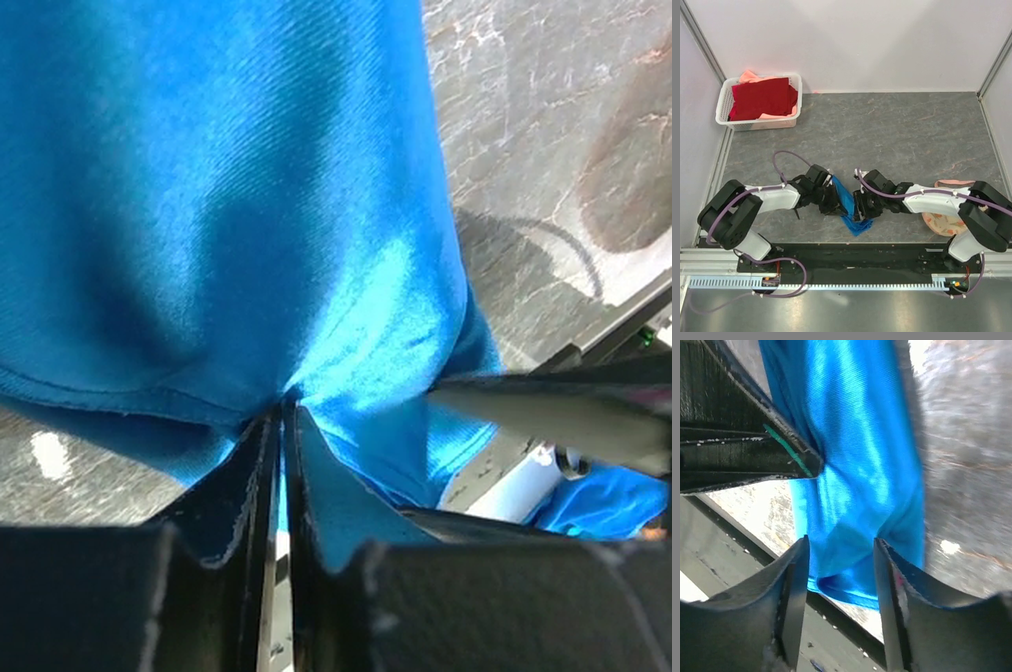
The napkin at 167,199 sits 0.093 metres from the camera.
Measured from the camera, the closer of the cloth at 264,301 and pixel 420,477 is the cloth at 264,301.
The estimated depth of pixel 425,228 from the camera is 0.143 metres.
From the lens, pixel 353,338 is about 0.149 metres away.
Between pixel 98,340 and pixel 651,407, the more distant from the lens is pixel 651,407.
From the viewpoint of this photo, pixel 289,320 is 0.125 metres away.
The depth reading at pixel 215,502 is 0.087 metres.
